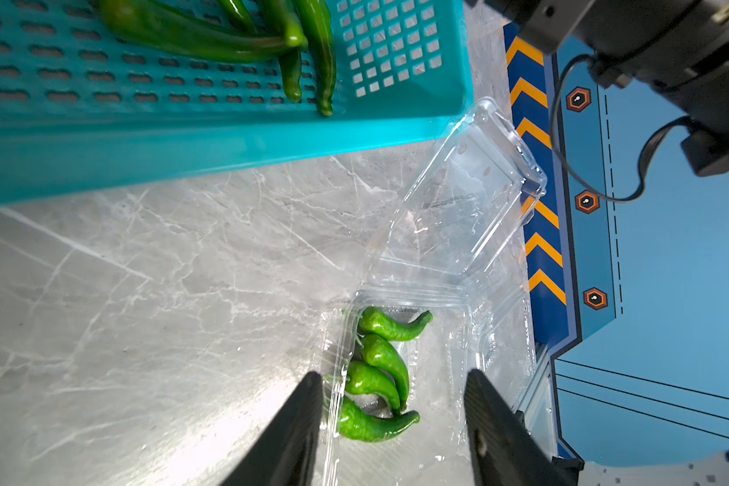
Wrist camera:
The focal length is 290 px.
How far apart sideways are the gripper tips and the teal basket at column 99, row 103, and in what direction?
14.4 centimeters to the left
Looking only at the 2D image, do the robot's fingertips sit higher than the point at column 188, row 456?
yes
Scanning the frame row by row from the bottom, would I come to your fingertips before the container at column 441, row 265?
yes
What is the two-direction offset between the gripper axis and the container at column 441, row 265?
5.7 centimeters to the right; 12.6 centimeters down
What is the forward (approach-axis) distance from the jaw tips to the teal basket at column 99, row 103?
8.7 centimeters
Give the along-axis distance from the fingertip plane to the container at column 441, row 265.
24.3 centimeters
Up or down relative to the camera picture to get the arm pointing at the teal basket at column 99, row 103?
up
